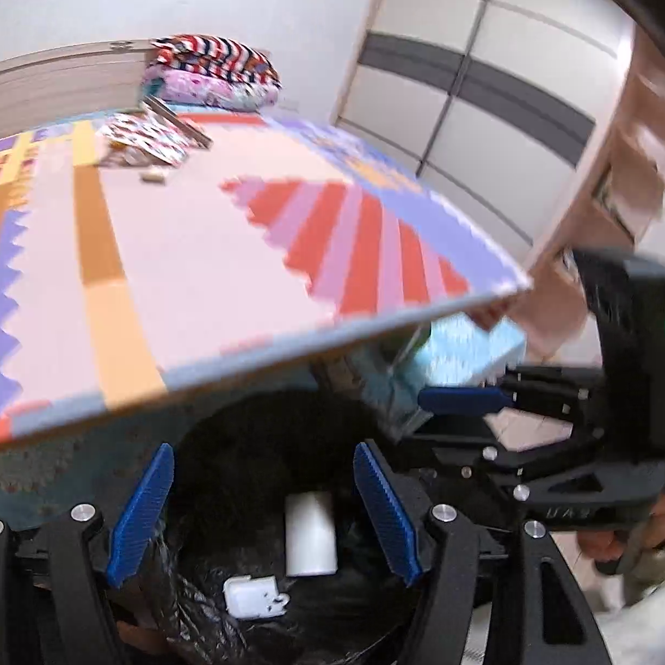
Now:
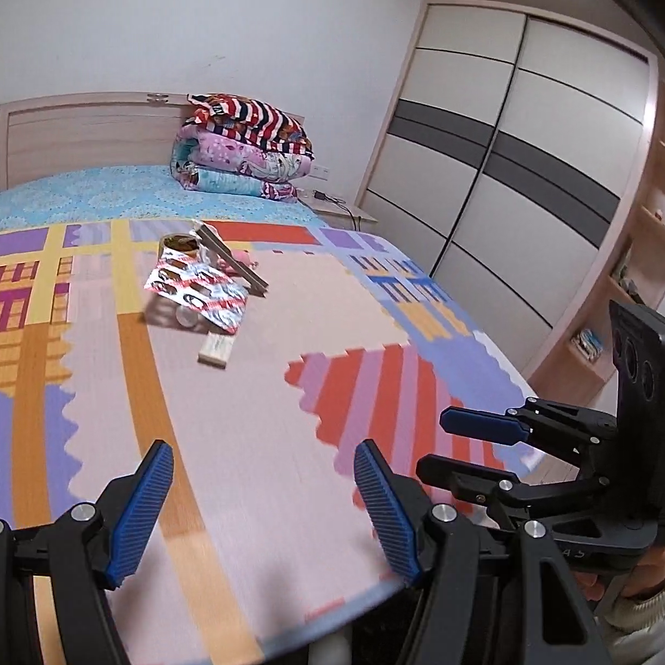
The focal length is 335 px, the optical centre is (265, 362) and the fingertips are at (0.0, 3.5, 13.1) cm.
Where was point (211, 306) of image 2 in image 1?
[155, 145]
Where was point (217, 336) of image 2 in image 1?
[159, 166]
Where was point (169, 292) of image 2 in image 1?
[117, 137]
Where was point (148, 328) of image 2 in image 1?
[99, 169]
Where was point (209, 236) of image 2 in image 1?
[156, 104]
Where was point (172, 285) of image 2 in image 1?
[120, 133]
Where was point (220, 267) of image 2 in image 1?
[166, 125]
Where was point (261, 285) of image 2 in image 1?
[205, 139]
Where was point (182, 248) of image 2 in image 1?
[132, 114]
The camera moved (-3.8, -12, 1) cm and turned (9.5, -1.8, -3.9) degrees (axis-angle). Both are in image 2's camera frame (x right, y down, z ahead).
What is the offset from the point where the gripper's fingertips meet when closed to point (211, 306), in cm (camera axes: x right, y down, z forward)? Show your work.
Match in image 1: (155, 145)
Lens distortion: too large to triangulate
Estimated depth ≈ 28.5 cm
Right of the camera = (x − centre x) × depth ÷ focal length = (211 − 265) × 28.5 ÷ 335 = -4.6 cm
Down from the camera = (y − centre y) × depth ÷ focal length = (306 − 362) × 28.5 ÷ 335 = -4.8 cm
From the fingertips = (right, down, depth) − fingertips = (-4.6, -4.8, 28.5) − (0.0, 3.5, 13.1) = (-4.6, -8.3, 15.4) cm
Is that point where the fingertips would close? no
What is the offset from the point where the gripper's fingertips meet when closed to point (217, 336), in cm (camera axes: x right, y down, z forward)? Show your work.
Match in image 1: (159, 166)
Lens distortion: too large to triangulate
Estimated depth ≈ 28.4 cm
Right of the camera = (x − centre x) × depth ÷ focal length = (217 − 265) × 28.4 ÷ 335 = -4.1 cm
Down from the camera = (y − centre y) × depth ÷ focal length = (336 − 362) × 28.4 ÷ 335 = -2.2 cm
From the fingertips = (right, down, depth) − fingertips = (-4.1, -2.2, 28.4) − (0.0, 3.5, 13.1) = (-4.1, -5.7, 15.3) cm
Is that point where the fingertips would close? no
